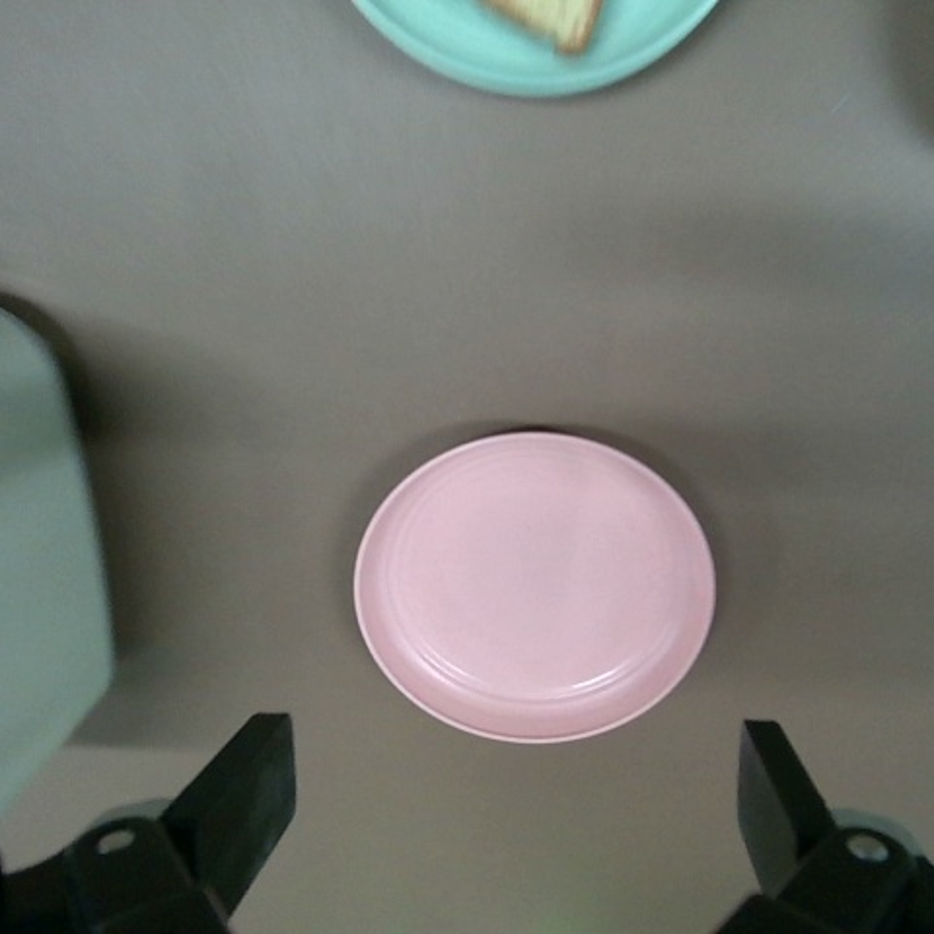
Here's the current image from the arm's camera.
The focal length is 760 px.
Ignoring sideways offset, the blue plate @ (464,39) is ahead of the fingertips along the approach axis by 181 millimeters.
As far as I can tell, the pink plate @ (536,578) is 440 millimeters from the camera.
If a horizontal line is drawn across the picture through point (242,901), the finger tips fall above it.
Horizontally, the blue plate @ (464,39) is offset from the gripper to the left.
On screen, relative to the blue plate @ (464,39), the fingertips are lower.
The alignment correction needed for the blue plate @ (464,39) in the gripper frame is 34 millimeters left and 236 millimeters up.
